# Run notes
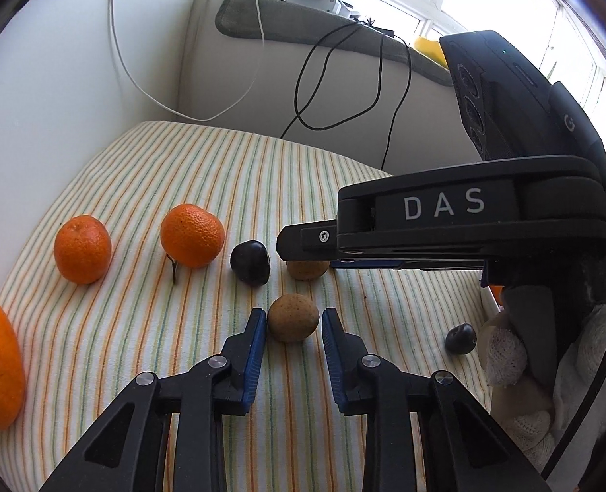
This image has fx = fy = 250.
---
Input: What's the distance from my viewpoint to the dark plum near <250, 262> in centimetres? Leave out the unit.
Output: 12.5
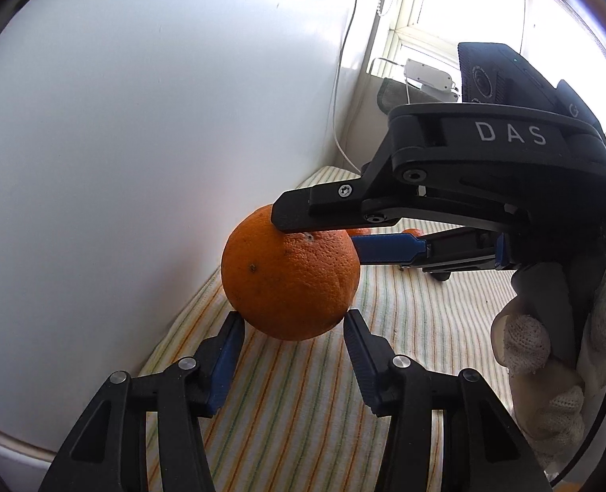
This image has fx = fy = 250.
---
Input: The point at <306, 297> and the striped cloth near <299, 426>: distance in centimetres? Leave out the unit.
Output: 7.1
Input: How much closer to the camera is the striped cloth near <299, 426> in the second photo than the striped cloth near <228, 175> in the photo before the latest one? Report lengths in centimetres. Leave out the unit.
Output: 9.3
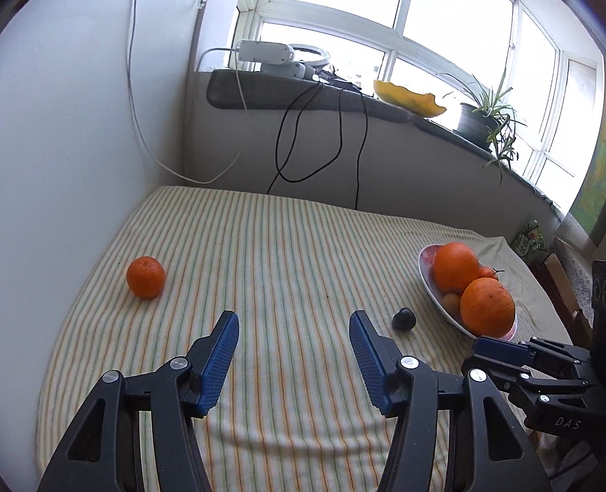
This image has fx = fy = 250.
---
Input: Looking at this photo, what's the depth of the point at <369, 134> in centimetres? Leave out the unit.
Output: 46.4
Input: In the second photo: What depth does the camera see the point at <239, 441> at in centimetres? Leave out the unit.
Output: 8.8
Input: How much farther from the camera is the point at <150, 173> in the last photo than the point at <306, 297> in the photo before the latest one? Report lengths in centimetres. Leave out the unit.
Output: 21.8
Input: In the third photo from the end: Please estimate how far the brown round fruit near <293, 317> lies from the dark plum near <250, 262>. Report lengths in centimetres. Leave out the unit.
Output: 3.7
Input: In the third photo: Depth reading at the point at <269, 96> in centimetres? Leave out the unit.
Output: 40.5
